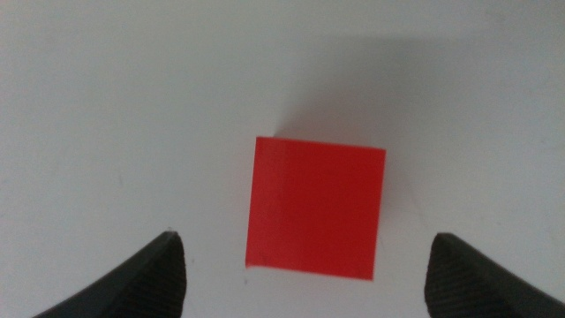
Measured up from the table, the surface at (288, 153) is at 3.9 cm.
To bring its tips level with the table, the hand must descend 8.0 cm.
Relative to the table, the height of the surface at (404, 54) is 0.0 cm.
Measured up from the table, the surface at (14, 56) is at 0.0 cm.
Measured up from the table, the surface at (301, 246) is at 4.1 cm.
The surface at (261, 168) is 3.8 cm above the table.
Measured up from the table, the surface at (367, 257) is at 3.8 cm.
